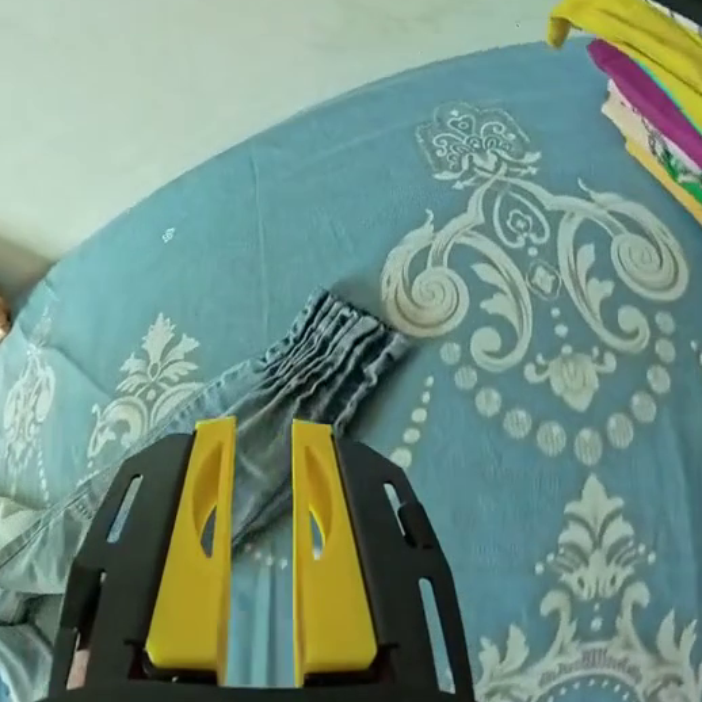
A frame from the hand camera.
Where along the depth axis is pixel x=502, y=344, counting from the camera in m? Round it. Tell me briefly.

Estimated at 0.27 m.

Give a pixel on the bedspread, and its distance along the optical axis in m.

x=560, y=316, 0.26 m

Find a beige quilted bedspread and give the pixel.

I don't see the beige quilted bedspread anywhere in the frame.

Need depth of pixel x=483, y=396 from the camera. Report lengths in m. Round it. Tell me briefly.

0.26 m.

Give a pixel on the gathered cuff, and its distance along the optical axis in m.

x=342, y=343, 0.29 m

